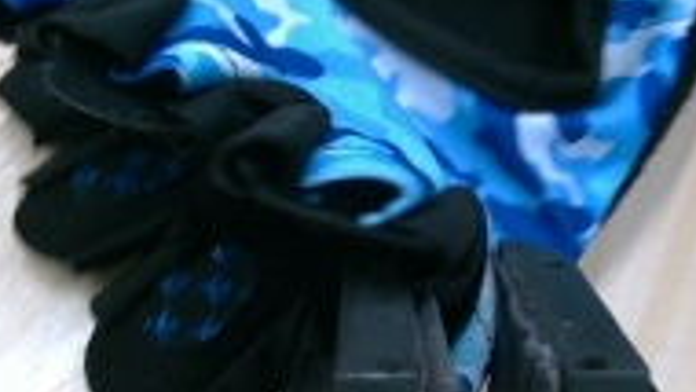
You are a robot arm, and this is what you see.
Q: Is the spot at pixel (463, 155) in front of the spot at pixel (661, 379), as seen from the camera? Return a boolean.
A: true
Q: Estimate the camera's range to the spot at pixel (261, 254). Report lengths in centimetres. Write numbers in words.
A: eleven centimetres
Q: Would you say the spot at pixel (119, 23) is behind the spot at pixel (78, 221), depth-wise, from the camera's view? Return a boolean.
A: false
